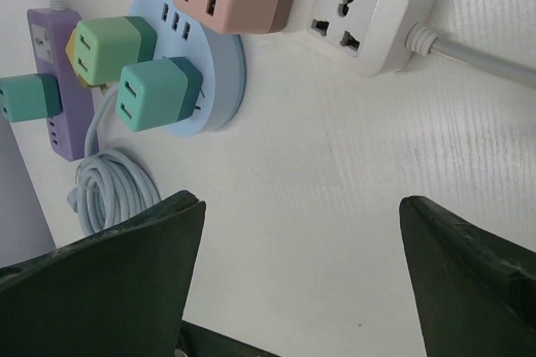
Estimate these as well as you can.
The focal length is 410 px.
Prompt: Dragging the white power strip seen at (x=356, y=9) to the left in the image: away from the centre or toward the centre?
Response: toward the centre

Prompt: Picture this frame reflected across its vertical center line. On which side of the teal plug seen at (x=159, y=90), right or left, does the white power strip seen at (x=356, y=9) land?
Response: left

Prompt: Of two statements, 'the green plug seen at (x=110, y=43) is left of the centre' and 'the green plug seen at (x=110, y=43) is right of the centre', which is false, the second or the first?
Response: the second

